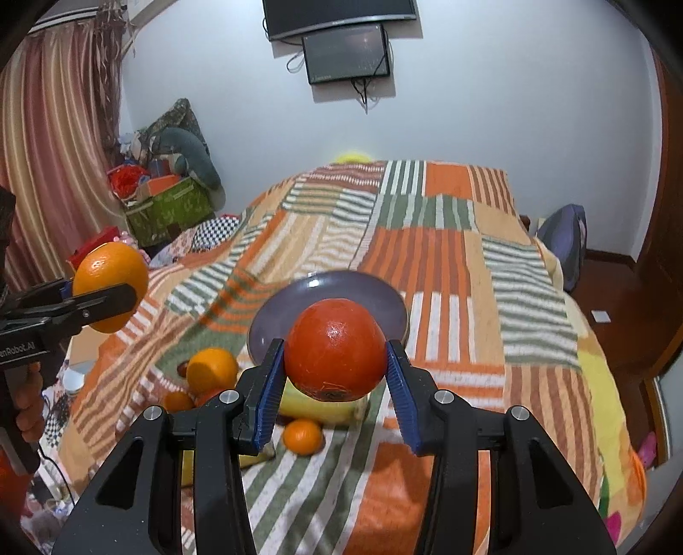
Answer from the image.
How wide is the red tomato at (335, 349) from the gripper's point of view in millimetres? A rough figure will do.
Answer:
Best guess: 41 mm.
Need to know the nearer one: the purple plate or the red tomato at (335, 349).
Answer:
That would be the red tomato.
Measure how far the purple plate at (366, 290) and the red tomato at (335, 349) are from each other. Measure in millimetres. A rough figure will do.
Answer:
They're about 254 mm apart.
